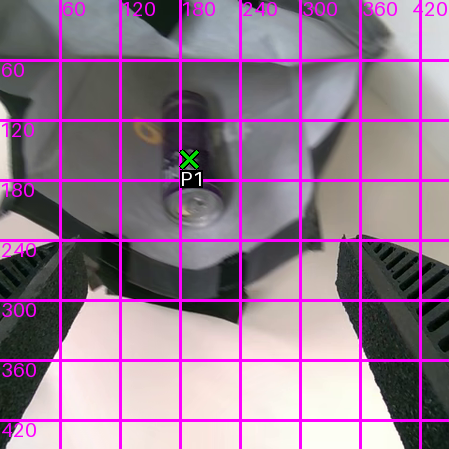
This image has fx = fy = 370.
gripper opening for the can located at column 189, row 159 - 47 mm
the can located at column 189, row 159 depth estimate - 340 mm
